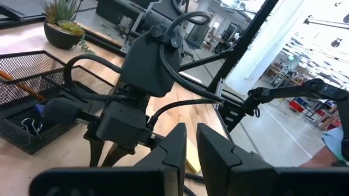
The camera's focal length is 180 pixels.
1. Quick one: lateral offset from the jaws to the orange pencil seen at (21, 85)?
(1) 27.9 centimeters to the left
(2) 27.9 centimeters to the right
1
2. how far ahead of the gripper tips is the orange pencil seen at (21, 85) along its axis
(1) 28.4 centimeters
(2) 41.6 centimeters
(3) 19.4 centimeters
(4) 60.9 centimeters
3
